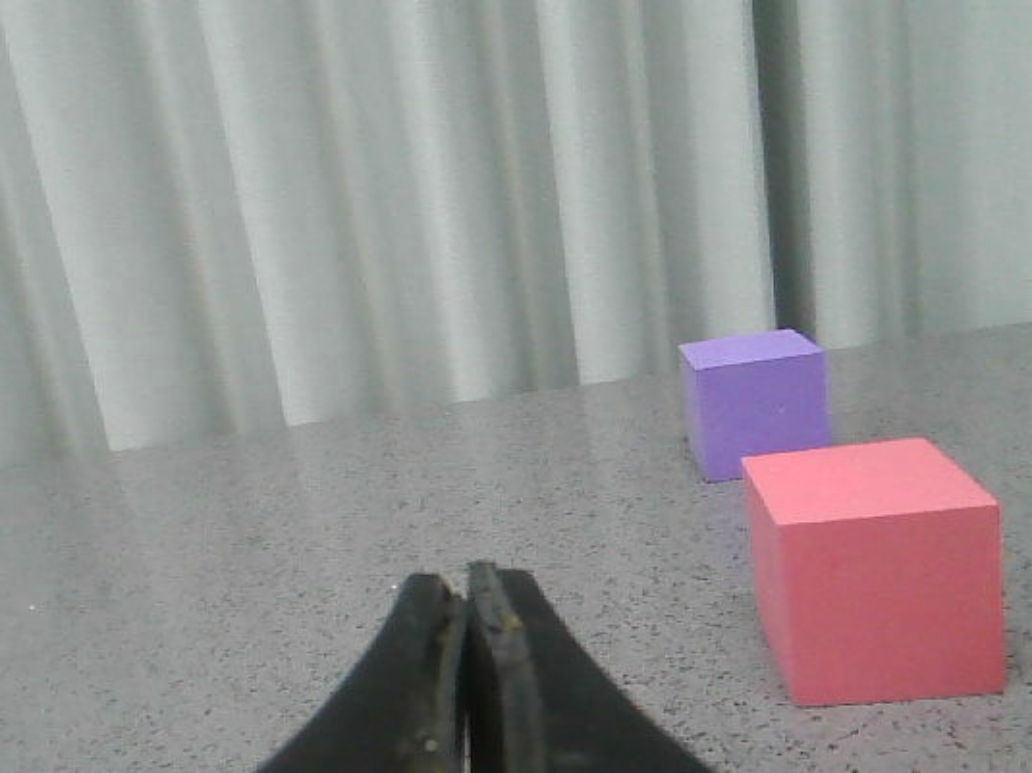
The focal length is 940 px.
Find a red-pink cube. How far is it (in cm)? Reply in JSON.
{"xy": [874, 534], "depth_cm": 27.1}
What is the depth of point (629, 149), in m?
0.678
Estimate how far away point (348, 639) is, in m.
0.379
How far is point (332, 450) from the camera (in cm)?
65.4
